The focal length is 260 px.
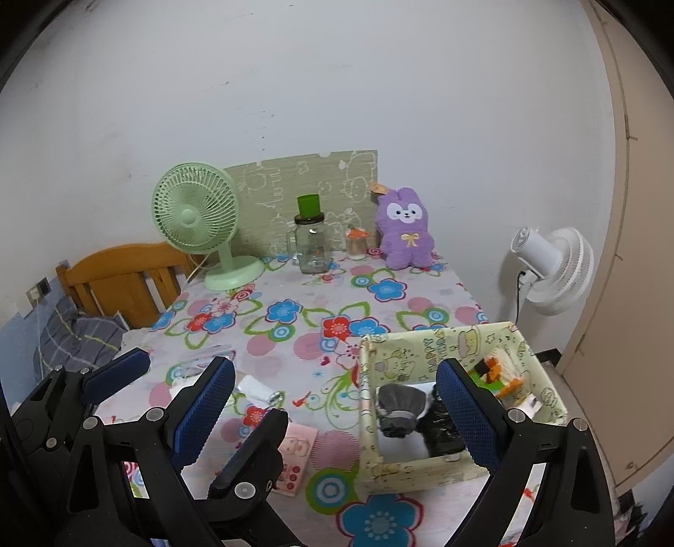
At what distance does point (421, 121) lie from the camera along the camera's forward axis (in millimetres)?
563

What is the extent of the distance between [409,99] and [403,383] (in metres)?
0.672

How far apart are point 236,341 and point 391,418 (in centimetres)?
31.1

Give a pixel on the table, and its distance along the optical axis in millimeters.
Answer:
(295, 333), 451 millimeters

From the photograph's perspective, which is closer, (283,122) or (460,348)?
(460,348)

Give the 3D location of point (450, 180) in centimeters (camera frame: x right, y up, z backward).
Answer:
(33.1, 30.8, -64.4)

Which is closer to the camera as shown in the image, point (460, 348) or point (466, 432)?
point (466, 432)

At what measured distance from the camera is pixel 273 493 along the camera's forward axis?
0.690 ft

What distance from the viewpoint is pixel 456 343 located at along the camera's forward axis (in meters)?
0.278

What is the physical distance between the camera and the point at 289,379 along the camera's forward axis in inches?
14.14

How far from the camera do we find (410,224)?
23.49 inches

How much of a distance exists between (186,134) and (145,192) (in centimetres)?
24.3

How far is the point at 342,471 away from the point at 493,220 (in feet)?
2.609

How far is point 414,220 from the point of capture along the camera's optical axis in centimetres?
59.9

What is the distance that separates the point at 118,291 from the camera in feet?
2.592

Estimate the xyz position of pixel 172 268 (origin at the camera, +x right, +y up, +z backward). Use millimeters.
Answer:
(-562, 70, -770)

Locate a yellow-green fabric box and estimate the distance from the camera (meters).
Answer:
[438, 343], 0.277 meters

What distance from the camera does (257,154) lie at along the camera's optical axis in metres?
0.614
